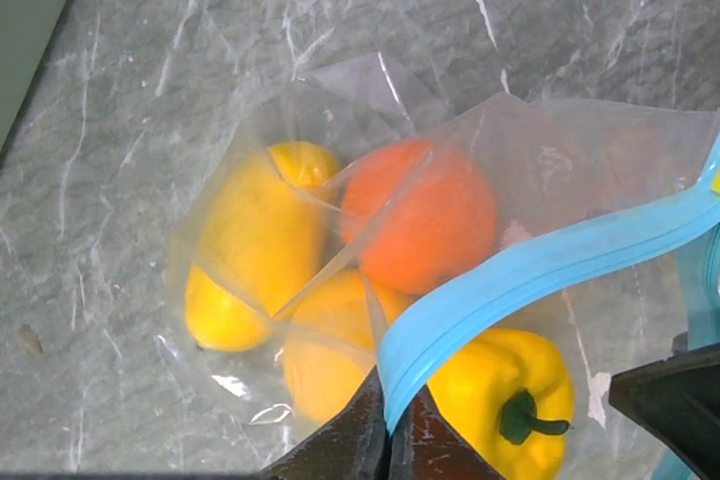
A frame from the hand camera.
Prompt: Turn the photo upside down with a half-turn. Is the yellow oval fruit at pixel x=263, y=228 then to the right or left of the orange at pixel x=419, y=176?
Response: Right

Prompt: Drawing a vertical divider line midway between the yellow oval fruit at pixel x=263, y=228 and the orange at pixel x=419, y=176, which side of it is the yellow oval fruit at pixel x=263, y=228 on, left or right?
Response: Left

